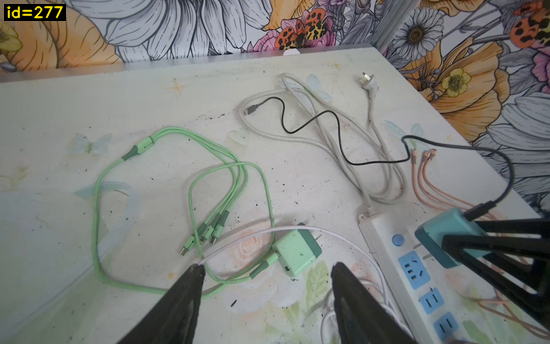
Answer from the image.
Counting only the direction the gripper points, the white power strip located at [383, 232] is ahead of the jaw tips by 0.128 m.
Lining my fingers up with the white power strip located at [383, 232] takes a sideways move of 0.156 m right.
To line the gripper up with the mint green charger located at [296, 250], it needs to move 0.034 m right.
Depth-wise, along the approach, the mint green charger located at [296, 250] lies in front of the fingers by 0.095 m.
